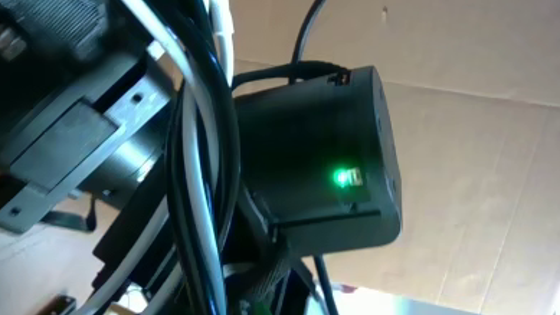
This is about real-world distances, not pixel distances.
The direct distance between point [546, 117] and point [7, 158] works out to 88.5 cm.
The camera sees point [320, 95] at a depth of 17.9 cm.
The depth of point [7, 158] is 10.4 cm.
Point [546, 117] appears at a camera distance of 83.1 cm.
